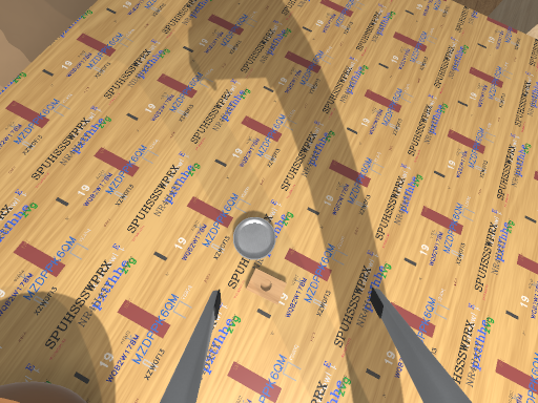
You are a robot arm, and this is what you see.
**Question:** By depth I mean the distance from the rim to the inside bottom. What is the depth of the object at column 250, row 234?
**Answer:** 10mm

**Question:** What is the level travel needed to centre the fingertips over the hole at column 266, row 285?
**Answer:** 5mm

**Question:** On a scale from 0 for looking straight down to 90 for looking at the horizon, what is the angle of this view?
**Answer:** 17 degrees

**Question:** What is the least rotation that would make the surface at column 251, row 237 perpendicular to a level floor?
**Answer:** 90 degrees

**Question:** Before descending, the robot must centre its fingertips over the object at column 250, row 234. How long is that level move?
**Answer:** 79mm

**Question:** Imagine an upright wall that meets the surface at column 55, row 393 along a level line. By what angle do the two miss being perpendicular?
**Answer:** 80 degrees

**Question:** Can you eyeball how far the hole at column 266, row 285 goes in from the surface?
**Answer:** 6mm

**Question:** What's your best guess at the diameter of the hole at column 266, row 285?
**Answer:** 19mm

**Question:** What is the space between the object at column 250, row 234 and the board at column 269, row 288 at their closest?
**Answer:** 13mm

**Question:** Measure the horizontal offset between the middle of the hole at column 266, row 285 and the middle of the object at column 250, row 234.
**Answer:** 83mm

